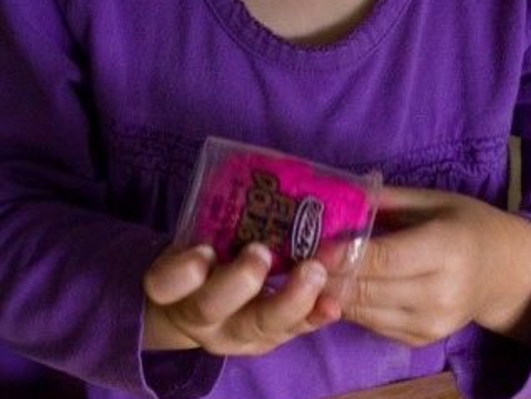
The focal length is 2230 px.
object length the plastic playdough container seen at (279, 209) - 2.8 in.
